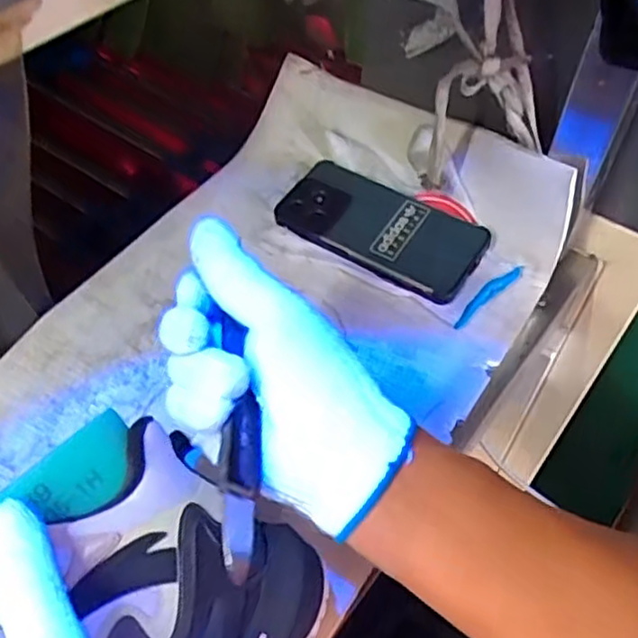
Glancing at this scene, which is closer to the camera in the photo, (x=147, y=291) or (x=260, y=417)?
(x=260, y=417)

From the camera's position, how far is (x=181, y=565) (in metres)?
0.307

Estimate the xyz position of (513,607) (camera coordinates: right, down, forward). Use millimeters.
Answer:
(89, 133, 312)

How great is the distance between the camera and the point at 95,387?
0.468 metres

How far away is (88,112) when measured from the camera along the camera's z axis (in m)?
0.731

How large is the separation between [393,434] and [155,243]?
299mm

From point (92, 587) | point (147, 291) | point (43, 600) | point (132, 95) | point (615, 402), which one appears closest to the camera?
point (43, 600)

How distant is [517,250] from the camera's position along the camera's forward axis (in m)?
0.534

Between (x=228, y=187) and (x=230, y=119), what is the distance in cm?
19.3

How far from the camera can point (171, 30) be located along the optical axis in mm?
731

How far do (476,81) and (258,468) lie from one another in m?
0.283

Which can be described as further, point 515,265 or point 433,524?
point 515,265

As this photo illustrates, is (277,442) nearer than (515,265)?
Yes

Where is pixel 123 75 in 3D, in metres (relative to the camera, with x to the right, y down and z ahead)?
(-0.222, -0.277, 0.768)

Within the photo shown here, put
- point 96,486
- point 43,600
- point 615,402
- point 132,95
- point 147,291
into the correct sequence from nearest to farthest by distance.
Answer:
point 43,600 → point 96,486 → point 147,291 → point 132,95 → point 615,402

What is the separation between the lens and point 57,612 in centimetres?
25.9

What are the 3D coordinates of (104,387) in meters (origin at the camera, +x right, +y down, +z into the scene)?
(-0.149, 0.047, 0.470)

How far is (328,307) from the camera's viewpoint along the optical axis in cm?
52.1

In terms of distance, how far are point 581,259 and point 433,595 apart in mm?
354

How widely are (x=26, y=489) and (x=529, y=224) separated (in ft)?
1.300

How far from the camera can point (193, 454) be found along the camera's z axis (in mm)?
356

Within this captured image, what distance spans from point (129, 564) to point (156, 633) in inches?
1.25

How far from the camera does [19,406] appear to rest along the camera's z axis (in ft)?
1.506
